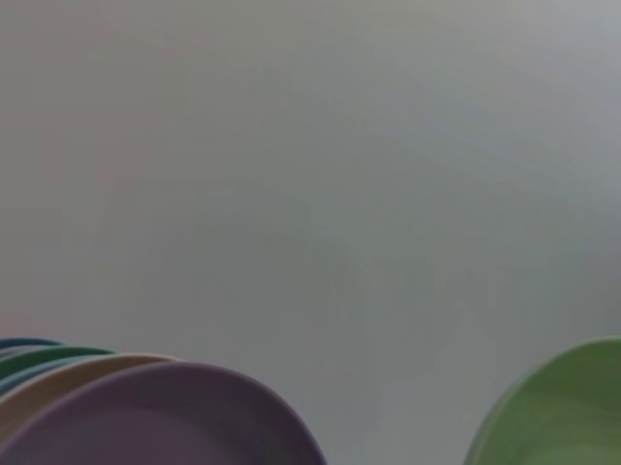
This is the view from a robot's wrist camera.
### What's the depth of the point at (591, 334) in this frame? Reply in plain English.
From the viewpoint of this photo, the point at (591, 334) is 655 mm away.

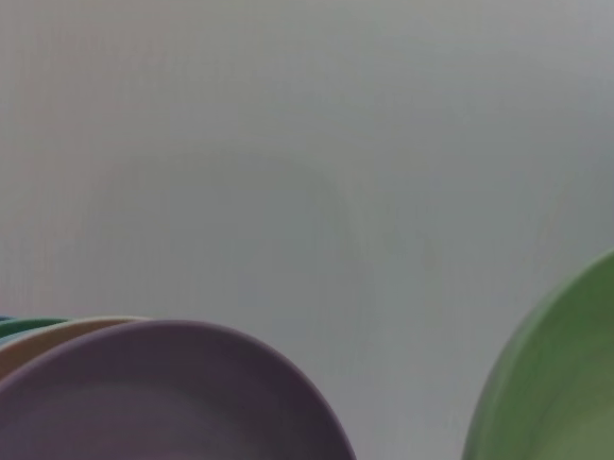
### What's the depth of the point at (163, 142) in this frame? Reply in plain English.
From the viewpoint of this photo, the point at (163, 142) is 468 mm away.

